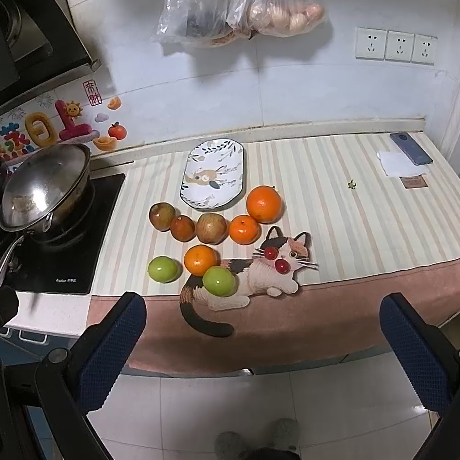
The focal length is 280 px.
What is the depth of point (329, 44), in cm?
62.0
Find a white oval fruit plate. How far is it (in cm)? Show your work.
Position in the image: (212, 182)
Edges: (183, 174), (243, 175)
Apparent size = √((243 − 183)² + (175 − 174)²) = 60 px
Real size ≈ 16.3 cm
Distance from the camera = focal length × real size / apparent size = 280 × 16.3 / 60 = 76.1 cm
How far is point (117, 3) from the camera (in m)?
0.465
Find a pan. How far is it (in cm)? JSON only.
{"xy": [44, 189], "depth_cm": 51.8}
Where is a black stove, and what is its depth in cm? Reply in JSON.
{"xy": [57, 261], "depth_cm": 58.7}
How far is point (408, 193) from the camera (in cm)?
65.5
